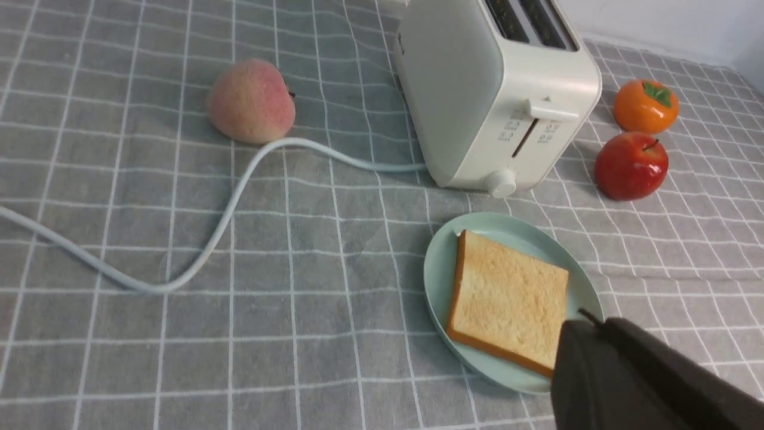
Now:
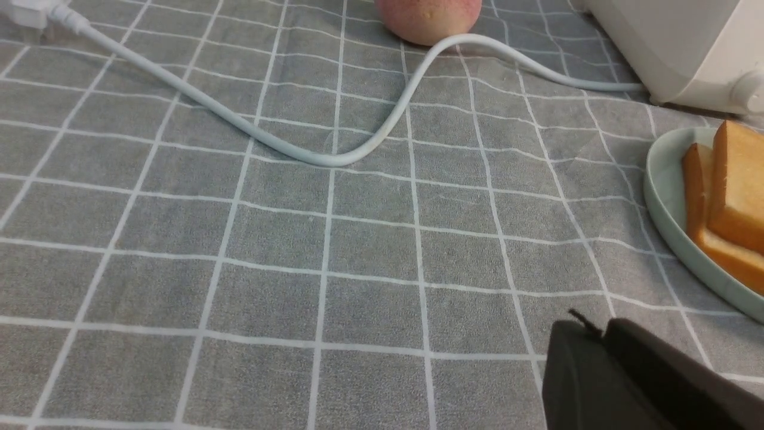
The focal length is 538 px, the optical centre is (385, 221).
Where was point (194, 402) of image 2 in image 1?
out of view
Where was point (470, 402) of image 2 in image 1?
out of view
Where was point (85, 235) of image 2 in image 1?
out of view
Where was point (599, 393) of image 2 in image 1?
on the gripper
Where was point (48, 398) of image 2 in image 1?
out of view
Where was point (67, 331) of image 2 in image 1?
out of view
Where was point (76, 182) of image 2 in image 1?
out of view
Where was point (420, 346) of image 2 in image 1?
out of view
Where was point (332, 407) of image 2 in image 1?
out of view
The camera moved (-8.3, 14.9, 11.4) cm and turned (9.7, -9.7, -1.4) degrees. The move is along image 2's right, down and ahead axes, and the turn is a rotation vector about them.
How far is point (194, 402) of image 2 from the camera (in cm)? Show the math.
Match in image 1: out of view, so can't triangulate
Estimated depth: about 18.4 cm
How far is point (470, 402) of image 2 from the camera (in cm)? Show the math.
Match in image 1: out of view, so can't triangulate
Estimated depth: about 21.0 cm
